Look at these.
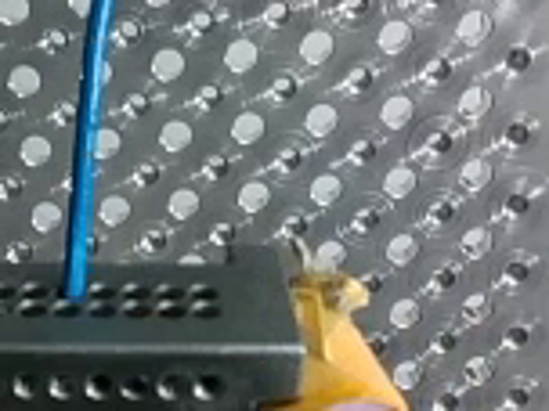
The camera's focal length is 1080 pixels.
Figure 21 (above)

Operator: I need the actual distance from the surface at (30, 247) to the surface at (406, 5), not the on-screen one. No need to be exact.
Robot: around 5 inches
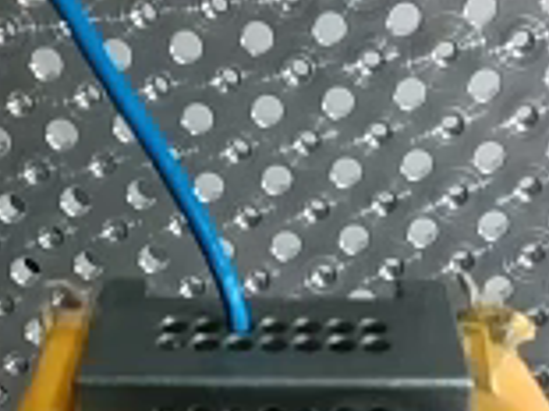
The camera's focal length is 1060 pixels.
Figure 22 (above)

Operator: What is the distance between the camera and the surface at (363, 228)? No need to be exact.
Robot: around 12 inches
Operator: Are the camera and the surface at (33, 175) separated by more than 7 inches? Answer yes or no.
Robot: yes
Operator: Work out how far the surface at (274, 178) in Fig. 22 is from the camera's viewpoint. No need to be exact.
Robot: around 12 inches
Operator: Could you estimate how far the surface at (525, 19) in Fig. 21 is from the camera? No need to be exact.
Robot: around 12 inches
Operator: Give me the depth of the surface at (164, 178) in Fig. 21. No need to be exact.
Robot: around 12 inches
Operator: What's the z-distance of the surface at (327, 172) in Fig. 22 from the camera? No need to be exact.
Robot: around 12 inches
